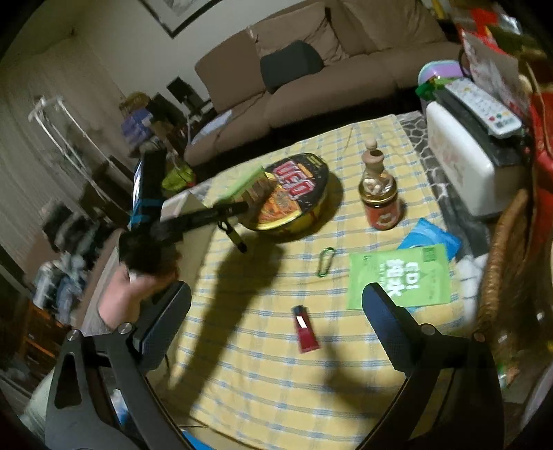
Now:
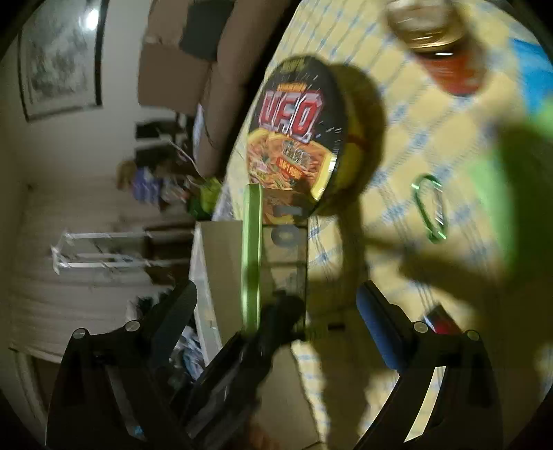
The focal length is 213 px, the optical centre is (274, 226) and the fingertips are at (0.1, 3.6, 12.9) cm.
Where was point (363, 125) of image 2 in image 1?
[321, 211]
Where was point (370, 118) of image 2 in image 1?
[327, 211]
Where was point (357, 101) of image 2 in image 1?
[327, 200]
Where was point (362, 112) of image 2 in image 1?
[325, 206]
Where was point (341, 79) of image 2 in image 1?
[331, 184]
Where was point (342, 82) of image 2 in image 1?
[330, 186]
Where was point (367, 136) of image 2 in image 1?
[319, 217]
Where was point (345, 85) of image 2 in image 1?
[330, 188]
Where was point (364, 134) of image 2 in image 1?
[318, 215]
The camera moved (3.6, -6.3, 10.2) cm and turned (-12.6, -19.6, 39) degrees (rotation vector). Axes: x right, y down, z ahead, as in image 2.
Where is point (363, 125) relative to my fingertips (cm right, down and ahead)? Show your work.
Match in image 1: (321, 211)
Lens distortion: too large to triangulate
Depth ≈ 12.7 cm
Right of the camera ≈ 6.2 cm
Down from the camera ≈ -7.0 cm
From the fingertips = (right, down, depth) - fingertips = (6.2, -7.0, 12.7) - (0.1, 3.6, 12.9) = (6.1, -10.6, -0.2) cm
If I closed now, would that point be between the fingertips? no
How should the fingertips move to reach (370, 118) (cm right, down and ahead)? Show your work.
Match in image 1: (327, 211)
Lens distortion: too large to triangulate
Depth ≈ 12.1 cm
Right of the camera ≈ 6.5 cm
Down from the camera ≈ -7.4 cm
From the fingertips = (right, down, depth) - fingertips = (6.5, -7.4, 12.1) - (0.1, 3.6, 12.9) = (6.4, -11.0, -0.8) cm
If I closed now, would that point be between the fingertips? no
